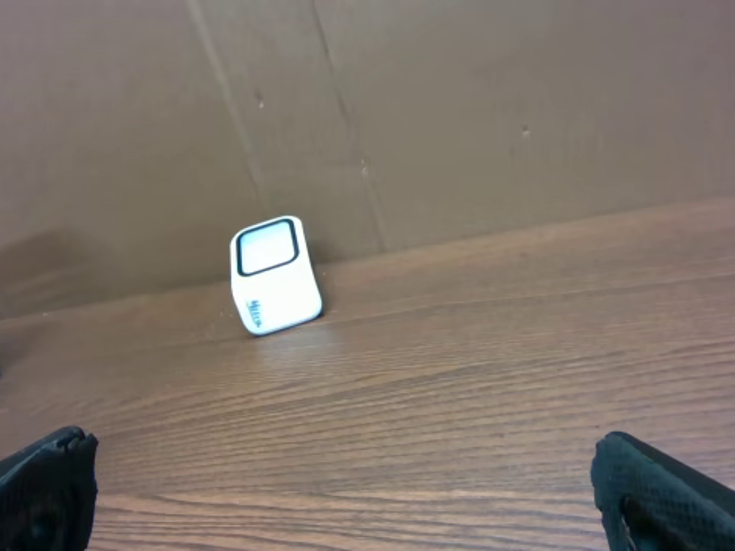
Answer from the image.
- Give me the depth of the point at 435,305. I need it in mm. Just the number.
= 501
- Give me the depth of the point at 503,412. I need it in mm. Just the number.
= 349
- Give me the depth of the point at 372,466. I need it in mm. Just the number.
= 339
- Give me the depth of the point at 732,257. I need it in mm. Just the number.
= 434
